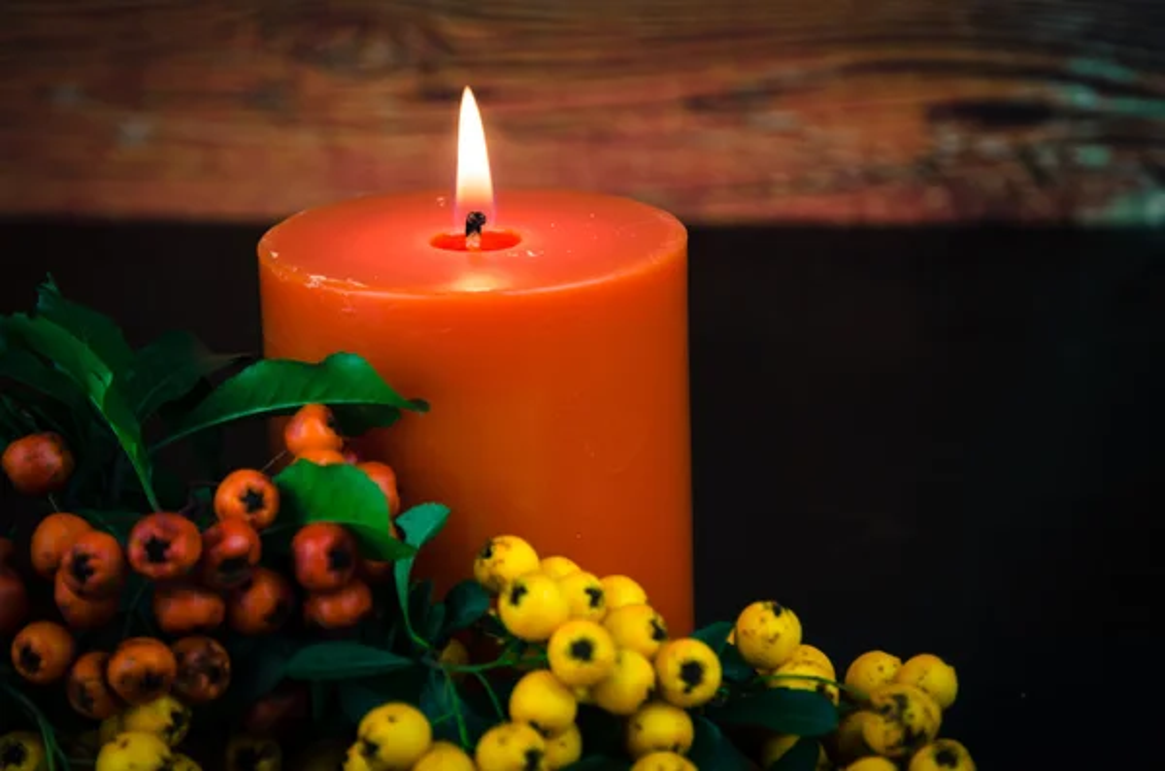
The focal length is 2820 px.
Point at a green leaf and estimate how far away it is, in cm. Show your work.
Location: (298, 393)
Endpoints: (156, 445), (424, 402)
Apparent span = sqrt((424 - 156)^2 + (445 - 402)^2) = 271 px
Real span ≈ 3.8 cm
Depth = focal length * real span / apparent span = 2820 * 3.8 / 271 = 39.5 cm
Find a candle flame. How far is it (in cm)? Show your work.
Location: (472, 164)
Endpoints: (465, 226), (466, 86)
Apparent span = sqrt((466 - 465)^2 + (226 - 86)^2) = 140 px
Real span ≈ 2.1 cm
Depth = focal length * real span / apparent span = 2820 * 2.1 / 140 = 42.3 cm
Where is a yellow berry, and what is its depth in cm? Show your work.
Location: (901, 721)
Endpoints: (866, 740), (932, 702)
Apparent span = sqrt((932 - 866)^2 + (740 - 702)^2) = 76 px
Real span ≈ 1.0 cm
Depth = focal length * real span / apparent span = 2820 * 1.0 / 76 = 37.1 cm
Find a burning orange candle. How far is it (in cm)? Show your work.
Location: (511, 362)
Endpoints: (340, 202), (690, 536)
Apparent span = sqrt((690 - 340)^2 + (536 - 202)^2) = 484 px
Real span ≈ 7.0 cm
Depth = focal length * real span / apparent span = 2820 * 7.0 / 484 = 40.8 cm
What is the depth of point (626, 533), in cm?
42.0
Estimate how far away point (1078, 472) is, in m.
0.555
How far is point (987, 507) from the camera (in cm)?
54.0
